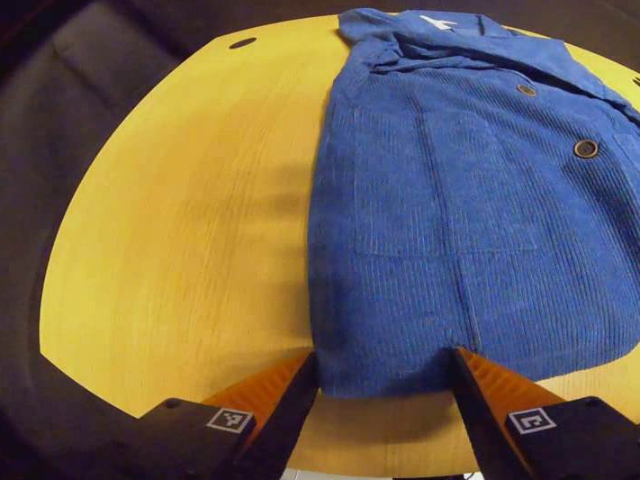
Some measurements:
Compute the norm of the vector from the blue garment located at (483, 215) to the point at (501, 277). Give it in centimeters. 4.8 cm
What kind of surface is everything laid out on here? It is a smooth, yellowish tabletop that looks like wood.
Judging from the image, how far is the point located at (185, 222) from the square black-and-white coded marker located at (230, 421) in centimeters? 19.1 cm
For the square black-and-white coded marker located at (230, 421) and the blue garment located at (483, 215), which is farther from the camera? the blue garment
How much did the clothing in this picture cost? Can't tell from the photo.
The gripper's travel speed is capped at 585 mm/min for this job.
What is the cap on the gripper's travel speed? 585 mm/min
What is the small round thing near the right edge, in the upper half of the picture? It is a brown button.
